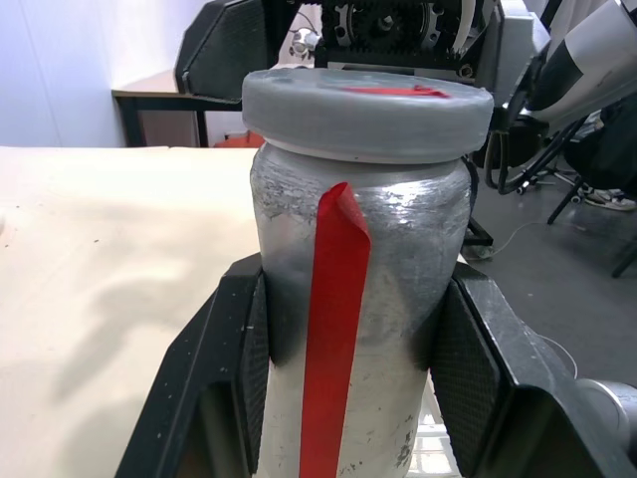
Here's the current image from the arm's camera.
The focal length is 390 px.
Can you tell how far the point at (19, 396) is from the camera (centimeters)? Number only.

25.6

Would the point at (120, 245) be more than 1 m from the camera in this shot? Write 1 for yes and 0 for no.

0

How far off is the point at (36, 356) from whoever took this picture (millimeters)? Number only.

287

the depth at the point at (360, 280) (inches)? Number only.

2.6

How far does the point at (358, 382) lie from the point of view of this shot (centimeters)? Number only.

7.9

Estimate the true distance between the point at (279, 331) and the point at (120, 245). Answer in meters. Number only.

0.406

